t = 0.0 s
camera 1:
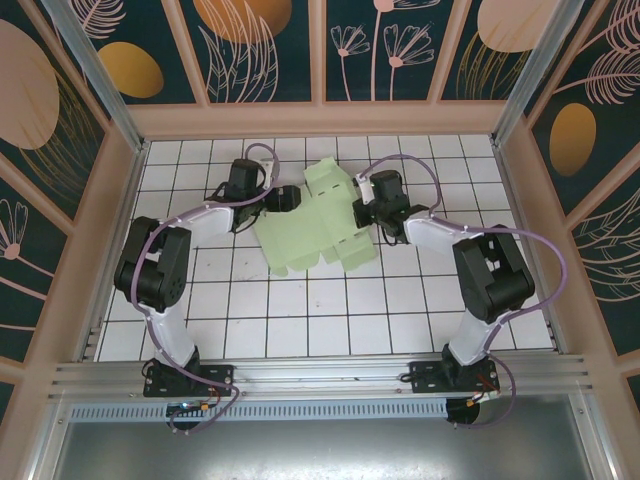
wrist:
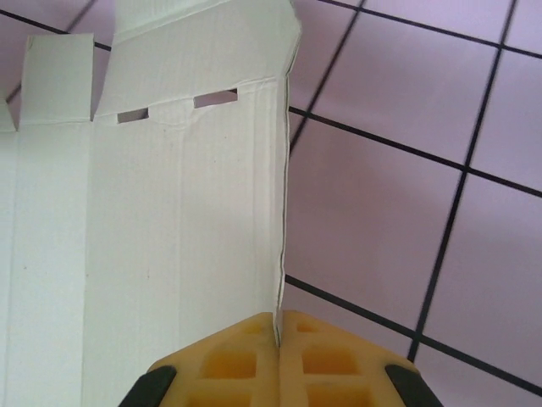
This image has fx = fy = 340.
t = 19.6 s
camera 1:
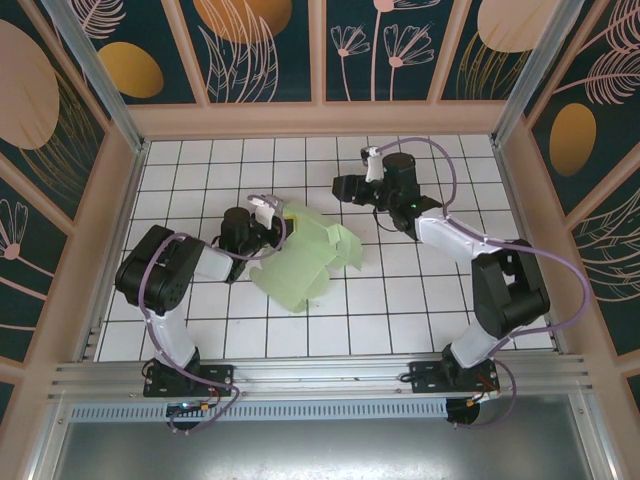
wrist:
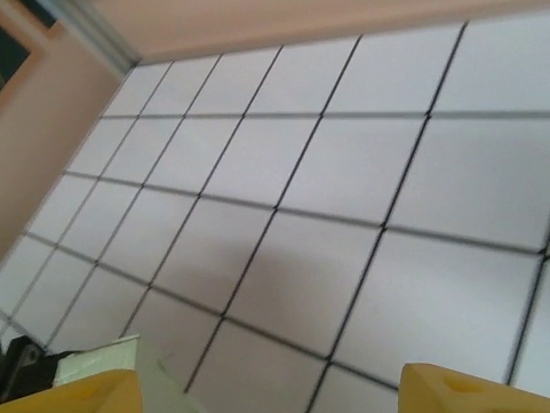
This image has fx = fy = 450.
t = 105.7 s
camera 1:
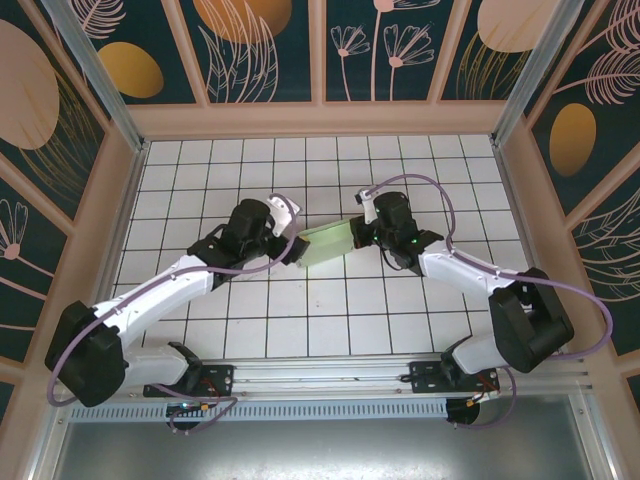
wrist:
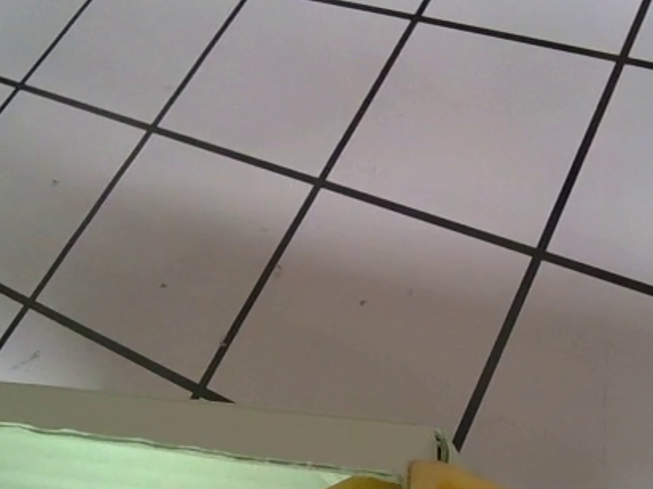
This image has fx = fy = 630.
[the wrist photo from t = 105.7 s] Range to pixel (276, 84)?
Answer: Roughly 31.4 cm.
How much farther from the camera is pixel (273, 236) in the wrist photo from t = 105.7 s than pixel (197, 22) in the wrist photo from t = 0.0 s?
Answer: 13.5 cm.
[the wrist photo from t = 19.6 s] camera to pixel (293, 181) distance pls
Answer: Roughly 39.3 cm.
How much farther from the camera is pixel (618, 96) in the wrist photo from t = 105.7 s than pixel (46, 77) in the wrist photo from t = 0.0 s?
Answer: 9.1 cm.
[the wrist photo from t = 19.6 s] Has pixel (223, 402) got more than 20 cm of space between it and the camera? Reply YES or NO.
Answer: YES.
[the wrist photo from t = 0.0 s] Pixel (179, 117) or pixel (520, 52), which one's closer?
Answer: Pixel (179, 117).
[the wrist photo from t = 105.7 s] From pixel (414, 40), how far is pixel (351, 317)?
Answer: Roughly 14.2 cm.
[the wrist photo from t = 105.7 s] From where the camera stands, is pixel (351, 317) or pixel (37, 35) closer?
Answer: Pixel (351, 317).
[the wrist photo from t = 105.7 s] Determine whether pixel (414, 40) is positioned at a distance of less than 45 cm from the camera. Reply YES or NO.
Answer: YES.
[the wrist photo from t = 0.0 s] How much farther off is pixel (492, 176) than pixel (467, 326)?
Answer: Roughly 2.7 cm.
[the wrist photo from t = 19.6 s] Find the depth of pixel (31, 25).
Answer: Roughly 65.6 cm.
